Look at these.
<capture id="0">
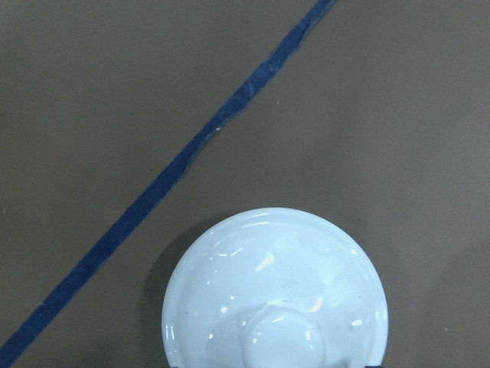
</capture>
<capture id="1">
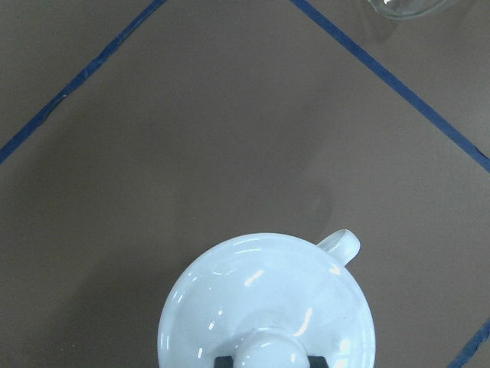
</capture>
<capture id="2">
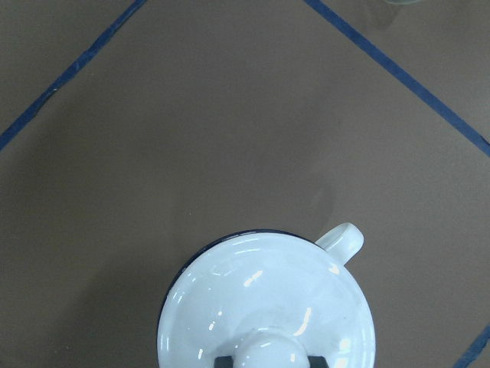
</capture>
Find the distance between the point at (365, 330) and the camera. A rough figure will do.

177 millimeters.

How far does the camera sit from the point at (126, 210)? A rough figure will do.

291 millimeters.

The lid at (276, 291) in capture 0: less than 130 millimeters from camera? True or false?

False.

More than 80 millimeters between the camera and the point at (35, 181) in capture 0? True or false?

True.

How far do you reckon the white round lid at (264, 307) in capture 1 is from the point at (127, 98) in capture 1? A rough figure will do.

223 millimeters.

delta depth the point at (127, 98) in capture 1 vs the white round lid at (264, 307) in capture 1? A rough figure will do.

133 millimeters.

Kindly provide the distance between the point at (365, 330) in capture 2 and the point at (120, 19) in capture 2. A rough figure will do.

304 millimeters.

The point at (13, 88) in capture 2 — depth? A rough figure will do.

306 millimeters.

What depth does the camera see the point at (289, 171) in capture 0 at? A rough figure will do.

185 millimeters.

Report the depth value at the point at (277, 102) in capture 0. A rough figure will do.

187 millimeters.

